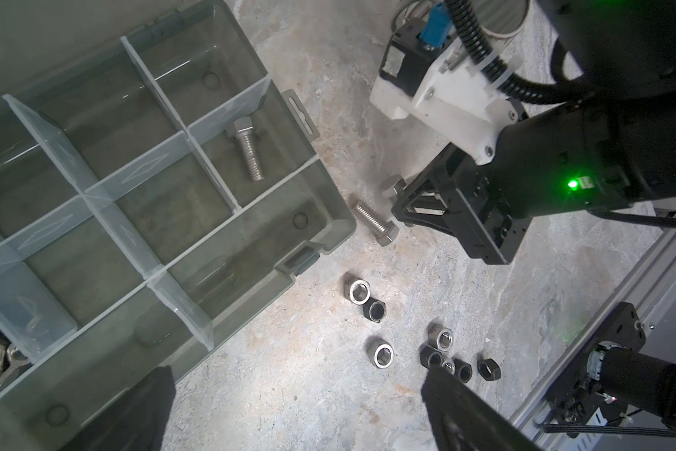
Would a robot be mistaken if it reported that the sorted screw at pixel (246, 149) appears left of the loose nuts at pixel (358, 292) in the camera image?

no

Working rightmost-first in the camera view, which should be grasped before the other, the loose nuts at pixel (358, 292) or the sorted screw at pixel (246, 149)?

the loose nuts

